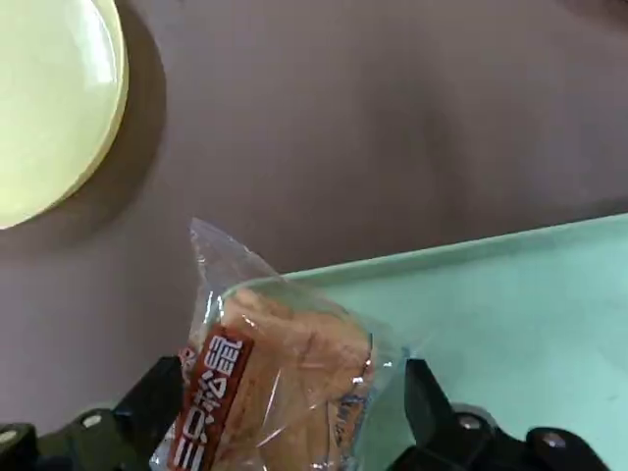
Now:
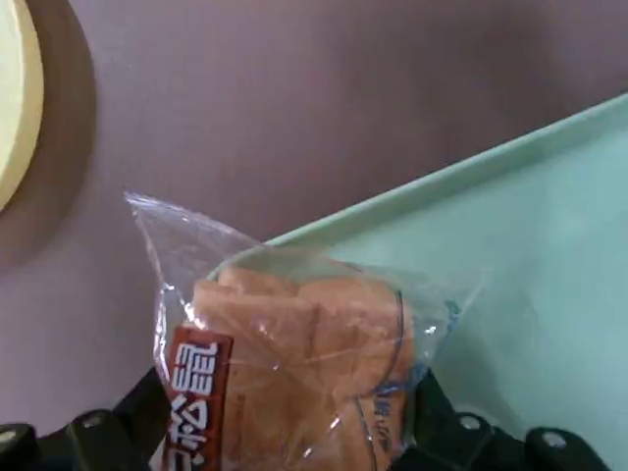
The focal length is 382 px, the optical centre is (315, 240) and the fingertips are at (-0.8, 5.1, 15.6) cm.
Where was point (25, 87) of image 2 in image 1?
[119, 99]
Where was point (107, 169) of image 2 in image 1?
[162, 176]
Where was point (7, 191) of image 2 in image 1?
[83, 178]
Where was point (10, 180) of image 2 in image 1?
[89, 171]
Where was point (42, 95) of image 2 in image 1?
[124, 107]
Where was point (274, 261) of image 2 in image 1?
[286, 290]
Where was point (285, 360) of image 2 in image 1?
[286, 363]
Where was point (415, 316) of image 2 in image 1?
[379, 352]
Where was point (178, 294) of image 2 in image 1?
[215, 299]
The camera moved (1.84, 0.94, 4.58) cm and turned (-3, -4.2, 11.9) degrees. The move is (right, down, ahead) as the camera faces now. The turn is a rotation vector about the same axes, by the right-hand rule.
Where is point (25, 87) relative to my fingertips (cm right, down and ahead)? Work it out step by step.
Same point in image 1: (119, 99)
Lens distortion: small
Corrected for the turn = (119, 99) rotated by (3, 4.2, -11.9) degrees = (124, 122)
Parallax in x = 124 - 25 = 99 px
Pixels from centre = 124 - 315 = -191 px
Depth = (focal length × move right - pixels from centre × move ahead) / parallax = (382 × 1.84 - (-191) × 4.58) / 99 = (702.88 - (-874.78)) / 99 = 1577.66 / 99 = 15.9 cm
Right of the camera ≈ -12.2 cm
Down from the camera ≈ -6.5 cm
Offset = (right, down, depth) - fingertips = (-12.2, -6.5, 15.9) - (-0.8, 5.1, 15.6) = (-11.4, -11.6, 0.3) cm
Between the fingers? no
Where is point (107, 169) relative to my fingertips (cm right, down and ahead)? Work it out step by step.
Same point in image 1: (162, 176)
Lens distortion: small
Corrected for the turn = (162, 176) rotated by (3, 4.2, -11.9) degrees = (181, 187)
Parallax in x = 181 - 107 = 74 px
Pixels from centre = 181 - 315 = -134 px
Depth = (focal length × move right - pixels from centre × move ahead) / parallax = (382 × 1.84 - (-134) × 4.58) / 74 = (702.88 - (-613.72)) / 74 = 1316.6 / 74 = 17.8 cm
Right of the camera = (x - centre x) × depth / focal length = (107 - 315) × 17.8 / 382 = -9.7 cm
Down from the camera = (y - centre y) × depth / focal length = (169 - 240) × 17.8 / 382 = -3.3 cm
Offset = (right, down, depth) - fingertips = (-9.7, -3.3, 17.8) - (-0.8, 5.1, 15.6) = (-8.9, -8.4, 2.2) cm
Between the fingers? no
